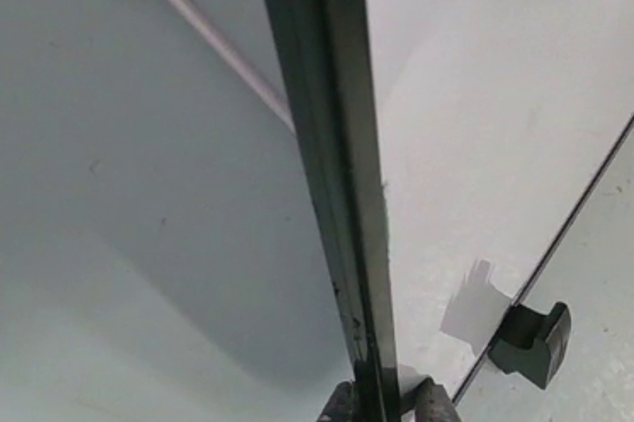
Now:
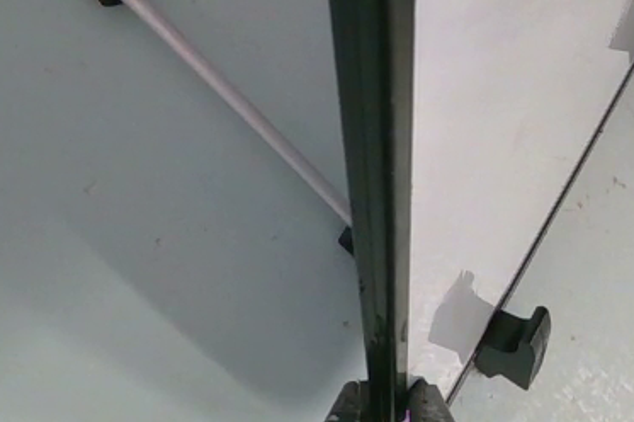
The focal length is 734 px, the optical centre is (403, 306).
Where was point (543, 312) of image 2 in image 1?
[562, 308]
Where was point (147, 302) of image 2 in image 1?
[151, 282]
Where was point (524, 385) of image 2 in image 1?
[541, 383]
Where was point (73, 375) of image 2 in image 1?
[74, 355]
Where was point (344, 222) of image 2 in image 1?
hidden
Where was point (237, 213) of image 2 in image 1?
[247, 193]
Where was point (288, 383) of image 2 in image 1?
[295, 369]
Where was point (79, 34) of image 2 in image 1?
[86, 7]
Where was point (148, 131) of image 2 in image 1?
[157, 108]
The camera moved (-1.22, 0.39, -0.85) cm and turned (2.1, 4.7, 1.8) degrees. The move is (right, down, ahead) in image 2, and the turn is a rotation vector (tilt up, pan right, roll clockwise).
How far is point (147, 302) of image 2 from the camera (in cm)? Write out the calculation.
In image 1: (151, 282)
Lens distortion: small
Corrected for the turn = (151, 282) rotated by (-2.1, -4.7, -1.8) degrees = (81, 318)
Shift in x = 81 - 147 = -66 px
Pixels from centre = 81 - 403 = -322 px
Depth = (focal length * move right - pixels from centre * move ahead) / shift = (734 * (-1.22) - (-322) * (-0.85)) / (-66) = (-895.48 - 273.7) / (-66) = -1169.18 / (-66) = 17.7 cm
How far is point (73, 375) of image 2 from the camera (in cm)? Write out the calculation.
In image 1: (74, 355)
Lens distortion: small
Corrected for the turn = (74, 355) rotated by (-2.1, -4.7, -1.8) degrees = (0, 397)
Shift in x = 0 - 73 = -73 px
Pixels from centre = 0 - 403 = -403 px
Depth = (focal length * move right - pixels from centre * move ahead) / shift = (734 * (-1.22) - (-403) * (-0.85)) / (-73) = (-895.48 - 342.55) / (-73) = -1238.03 / (-73) = 17.0 cm
